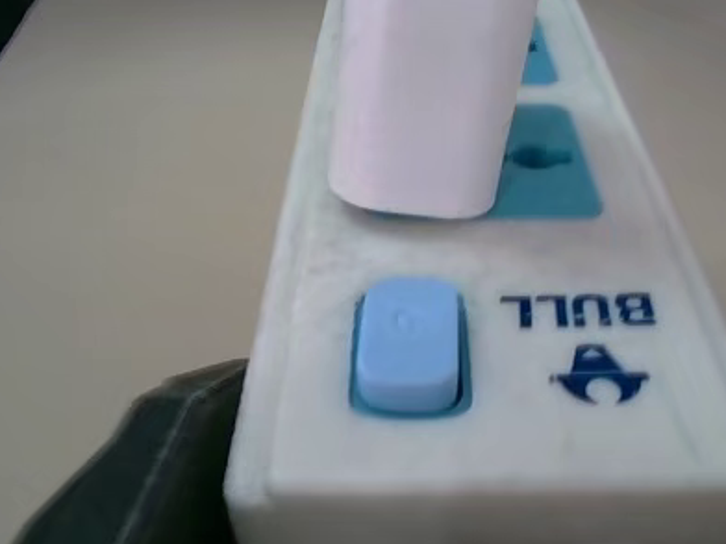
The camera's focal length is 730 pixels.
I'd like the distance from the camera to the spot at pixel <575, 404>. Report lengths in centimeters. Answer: Around 7.2 cm.
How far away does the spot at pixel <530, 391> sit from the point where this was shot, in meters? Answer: Around 0.074 m.
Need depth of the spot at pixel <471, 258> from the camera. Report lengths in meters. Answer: Around 0.089 m.
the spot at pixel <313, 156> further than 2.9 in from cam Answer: Yep.
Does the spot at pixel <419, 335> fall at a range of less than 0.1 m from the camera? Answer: Yep.
